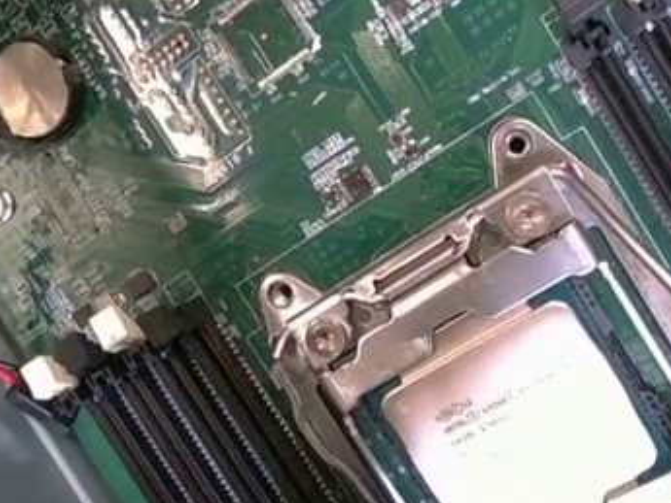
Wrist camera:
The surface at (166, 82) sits 0.165 m from the camera.
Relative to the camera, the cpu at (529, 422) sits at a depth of 0.150 m.
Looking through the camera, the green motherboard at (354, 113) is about 0.159 m away.
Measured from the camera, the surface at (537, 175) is 0.148 m away.
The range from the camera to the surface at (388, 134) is 0.158 m.
